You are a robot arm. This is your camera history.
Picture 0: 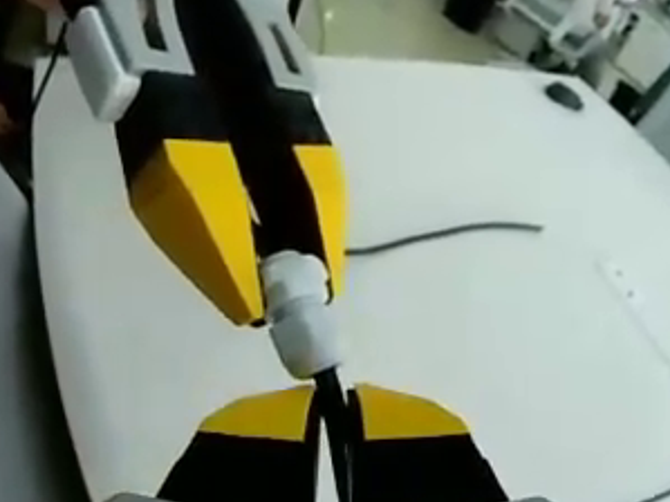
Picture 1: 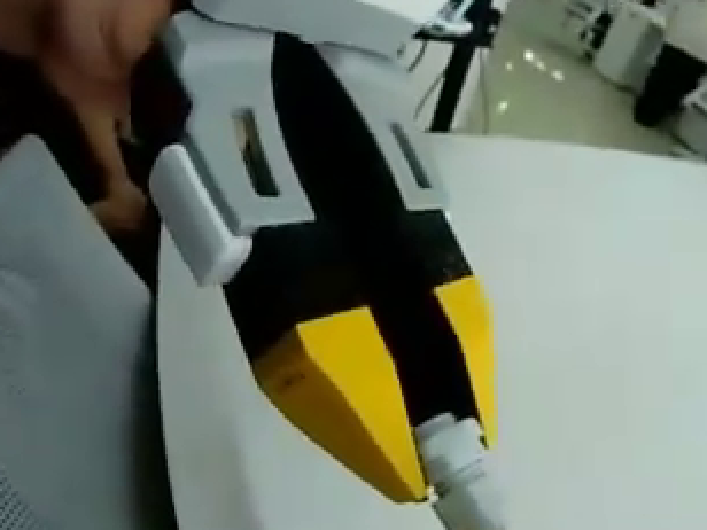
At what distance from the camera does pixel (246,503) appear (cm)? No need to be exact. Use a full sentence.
The distance between the lens and pixel (246,503) is 26 centimeters.
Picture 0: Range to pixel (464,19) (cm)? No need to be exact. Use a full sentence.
The camera is separated from pixel (464,19) by 319 centimeters.
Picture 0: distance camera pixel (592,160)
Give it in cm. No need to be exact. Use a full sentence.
The range from the camera to pixel (592,160) is 75 centimeters.
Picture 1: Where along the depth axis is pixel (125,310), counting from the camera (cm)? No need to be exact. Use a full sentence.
Relative to the camera, pixel (125,310) sits at a depth of 33 centimeters.
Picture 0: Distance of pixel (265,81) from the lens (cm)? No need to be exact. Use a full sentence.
Looking through the camera, pixel (265,81) is about 14 centimeters away.
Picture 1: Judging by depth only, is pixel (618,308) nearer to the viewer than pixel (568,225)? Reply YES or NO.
YES
